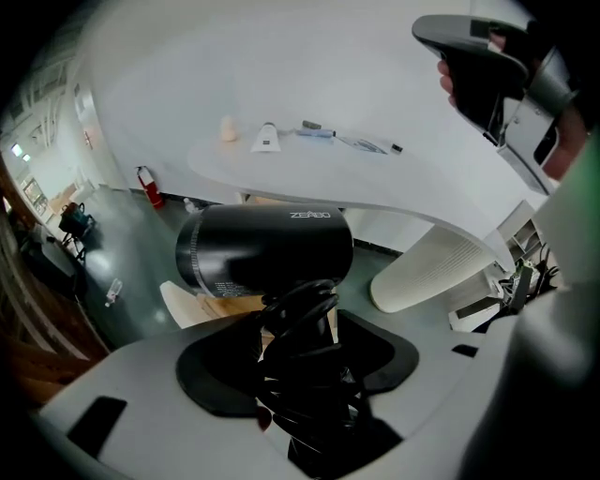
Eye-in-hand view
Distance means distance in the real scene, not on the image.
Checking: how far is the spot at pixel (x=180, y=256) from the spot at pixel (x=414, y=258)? Around 734 mm
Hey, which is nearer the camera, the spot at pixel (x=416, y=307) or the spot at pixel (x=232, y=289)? The spot at pixel (x=232, y=289)
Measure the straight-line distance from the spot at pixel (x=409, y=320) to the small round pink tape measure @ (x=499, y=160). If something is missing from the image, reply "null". null
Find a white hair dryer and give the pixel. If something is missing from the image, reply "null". null
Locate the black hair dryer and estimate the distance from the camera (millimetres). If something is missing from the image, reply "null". (x=267, y=247), 95 mm
